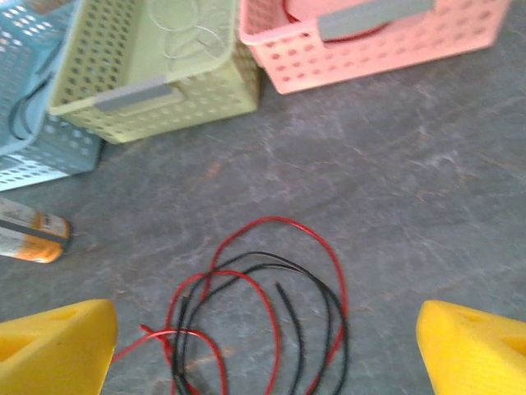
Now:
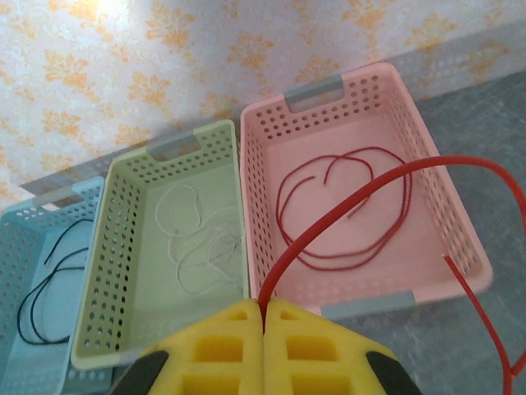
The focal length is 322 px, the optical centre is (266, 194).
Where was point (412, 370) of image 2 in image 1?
[418, 124]
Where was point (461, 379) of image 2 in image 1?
[475, 126]
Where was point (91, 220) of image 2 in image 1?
hidden
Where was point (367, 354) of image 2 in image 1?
on the gripper
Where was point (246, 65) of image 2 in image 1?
out of view
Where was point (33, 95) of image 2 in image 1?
out of view
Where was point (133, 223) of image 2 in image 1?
[126, 23]
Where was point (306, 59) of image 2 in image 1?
out of view
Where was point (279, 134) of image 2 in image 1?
out of view
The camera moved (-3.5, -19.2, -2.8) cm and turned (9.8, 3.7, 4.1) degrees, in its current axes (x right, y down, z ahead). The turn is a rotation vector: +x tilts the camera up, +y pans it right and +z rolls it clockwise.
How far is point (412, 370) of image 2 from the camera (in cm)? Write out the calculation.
In image 1: (418, 124)
Lens distortion: small
With the camera's turn undone = (418, 124) rotated by (-9.8, -3.7, -4.1) degrees = (387, 172)
Parallax in y = 172 − 370 = -198 px
Pixels from centre = 172 − 194 = -22 px
Depth = (focal length × move down − pixels from centre × move ahead) / parallax = (322 × (-19.2) − (-22) × (-2.8)) / (-198) = (-6182.4 − 61.6) / (-198) = -6244 / (-198) = 31.5 cm
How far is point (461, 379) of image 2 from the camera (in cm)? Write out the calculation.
In image 1: (475, 126)
Lens distortion: small
With the camera's turn undone = (475, 126) rotated by (-9.8, -3.7, -4.1) degrees = (439, 170)
Parallax in y = 170 − 379 = -209 px
Pixels from centre = 170 − 194 = -24 px
Depth = (focal length × move down − pixels from centre × move ahead) / parallax = (322 × (-19.2) − (-24) × (-2.8)) / (-209) = (-6182.4 − 67.2) / (-209) = -6249.6 / (-209) = 29.9 cm
